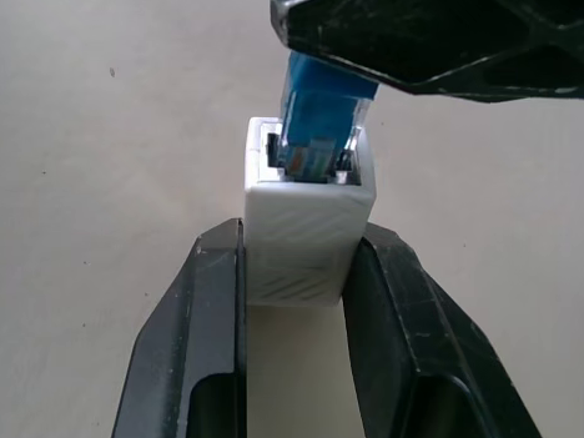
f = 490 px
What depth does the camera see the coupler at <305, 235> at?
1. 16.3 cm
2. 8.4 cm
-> 2.
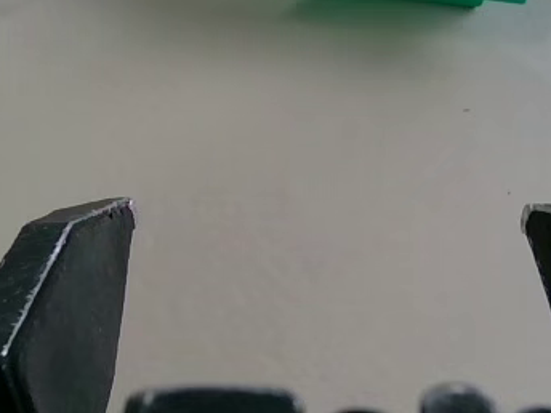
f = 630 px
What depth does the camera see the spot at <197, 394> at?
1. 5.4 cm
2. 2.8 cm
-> 1.
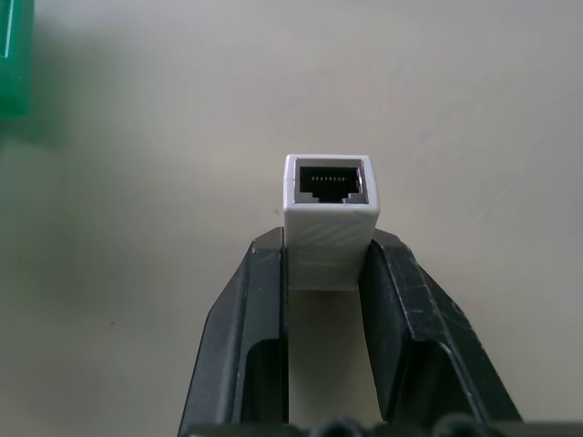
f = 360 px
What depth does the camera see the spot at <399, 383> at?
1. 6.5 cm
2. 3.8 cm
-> 1.
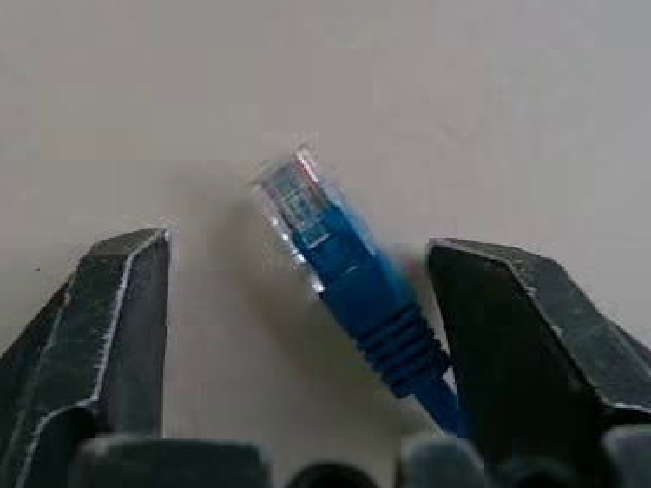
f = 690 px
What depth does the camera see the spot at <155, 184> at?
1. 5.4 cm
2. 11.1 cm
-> 2.
